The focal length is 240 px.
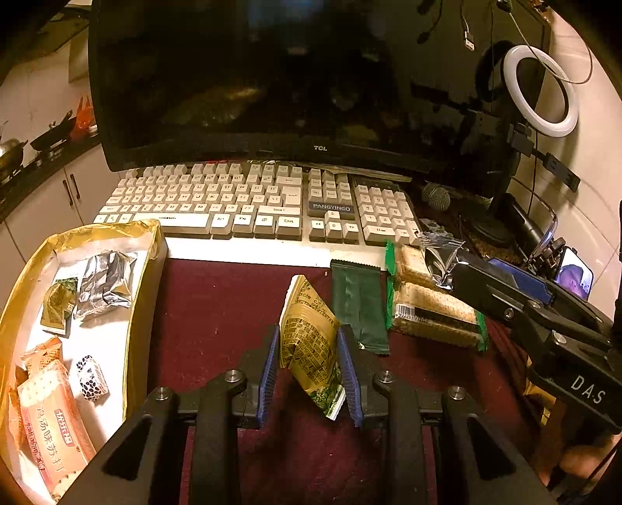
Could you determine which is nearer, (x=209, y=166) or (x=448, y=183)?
(x=209, y=166)

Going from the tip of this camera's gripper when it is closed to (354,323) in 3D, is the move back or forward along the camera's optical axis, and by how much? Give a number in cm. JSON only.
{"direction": "forward", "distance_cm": 5.6}

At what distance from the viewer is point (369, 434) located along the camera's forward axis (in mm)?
128

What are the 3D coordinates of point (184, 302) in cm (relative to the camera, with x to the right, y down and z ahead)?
(-11.0, 3.1, 19.1)

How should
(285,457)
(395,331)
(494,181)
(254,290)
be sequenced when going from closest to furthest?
(285,457) < (395,331) < (254,290) < (494,181)

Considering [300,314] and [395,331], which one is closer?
[300,314]

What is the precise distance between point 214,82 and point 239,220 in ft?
0.65

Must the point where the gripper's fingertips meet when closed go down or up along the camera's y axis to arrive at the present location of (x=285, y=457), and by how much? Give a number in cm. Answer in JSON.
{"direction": "down", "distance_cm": 8.3}

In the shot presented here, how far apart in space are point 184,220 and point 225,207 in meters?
0.05

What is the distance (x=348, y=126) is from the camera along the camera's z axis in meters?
0.29

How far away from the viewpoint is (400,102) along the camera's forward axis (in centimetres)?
25.4

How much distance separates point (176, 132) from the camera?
0.26 metres

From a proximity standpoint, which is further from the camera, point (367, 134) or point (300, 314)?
point (367, 134)

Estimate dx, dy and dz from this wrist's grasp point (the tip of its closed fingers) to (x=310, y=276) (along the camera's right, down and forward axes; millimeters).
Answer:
(2, -27, 100)

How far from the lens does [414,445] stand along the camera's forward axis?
0.152 feet

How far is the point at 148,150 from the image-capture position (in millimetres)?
274

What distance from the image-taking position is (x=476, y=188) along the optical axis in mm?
358

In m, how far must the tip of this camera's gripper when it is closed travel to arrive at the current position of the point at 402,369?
0.09

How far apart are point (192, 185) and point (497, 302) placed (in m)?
0.33

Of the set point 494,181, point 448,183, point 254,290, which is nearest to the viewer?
point 254,290

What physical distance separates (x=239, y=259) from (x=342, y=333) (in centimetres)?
15.6

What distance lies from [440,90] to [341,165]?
198 millimetres

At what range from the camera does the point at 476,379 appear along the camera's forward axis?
155 millimetres

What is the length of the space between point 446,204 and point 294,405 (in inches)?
14.86

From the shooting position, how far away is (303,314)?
11.5 centimetres

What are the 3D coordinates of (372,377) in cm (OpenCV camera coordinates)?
(2.4, 4.1, 8.0)

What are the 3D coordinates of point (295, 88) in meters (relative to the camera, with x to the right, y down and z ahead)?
(-0.016, -0.230, 0.242)
